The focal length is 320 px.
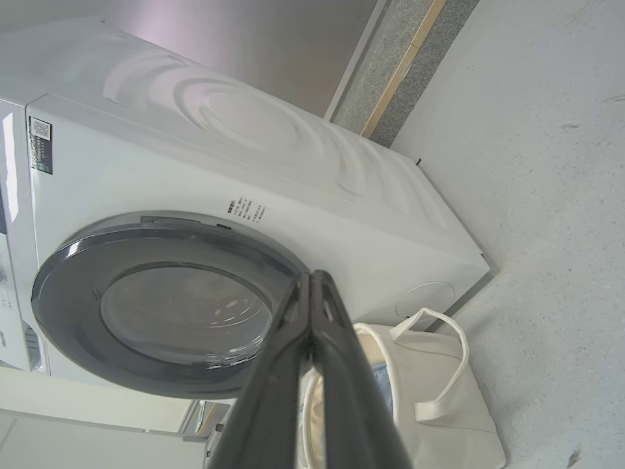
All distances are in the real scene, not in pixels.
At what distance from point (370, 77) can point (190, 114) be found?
0.776 meters

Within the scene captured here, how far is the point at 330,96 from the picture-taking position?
1262 mm

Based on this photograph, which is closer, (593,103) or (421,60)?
(593,103)

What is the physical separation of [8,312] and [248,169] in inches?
20.08

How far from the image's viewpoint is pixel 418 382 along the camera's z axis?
0.459 m

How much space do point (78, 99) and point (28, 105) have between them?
0.060 m

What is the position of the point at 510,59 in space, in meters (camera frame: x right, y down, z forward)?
(0.452, -0.400, 0.717)

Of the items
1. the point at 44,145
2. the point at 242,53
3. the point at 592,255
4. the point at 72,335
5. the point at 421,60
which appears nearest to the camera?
the point at 44,145

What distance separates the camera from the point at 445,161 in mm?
814

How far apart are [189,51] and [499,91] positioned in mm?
987

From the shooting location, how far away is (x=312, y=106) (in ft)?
4.187

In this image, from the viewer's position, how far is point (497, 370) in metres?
0.529

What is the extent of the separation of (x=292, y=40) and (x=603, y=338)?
1.193 meters

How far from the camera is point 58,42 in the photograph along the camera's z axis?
0.480 meters

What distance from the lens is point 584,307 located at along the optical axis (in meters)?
0.442

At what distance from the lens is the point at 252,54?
114.0 cm

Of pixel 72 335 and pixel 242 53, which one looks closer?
pixel 72 335

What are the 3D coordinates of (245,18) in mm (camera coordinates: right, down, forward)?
(-232, -736, 1072)

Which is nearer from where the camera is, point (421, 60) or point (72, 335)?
point (72, 335)

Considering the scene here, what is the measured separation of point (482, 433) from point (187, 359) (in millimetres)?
567

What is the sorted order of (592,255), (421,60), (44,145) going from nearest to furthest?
(44,145)
(592,255)
(421,60)

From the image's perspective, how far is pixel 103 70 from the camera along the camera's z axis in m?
0.476

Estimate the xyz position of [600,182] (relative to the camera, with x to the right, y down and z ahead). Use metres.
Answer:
(0.434, -0.079, 0.471)
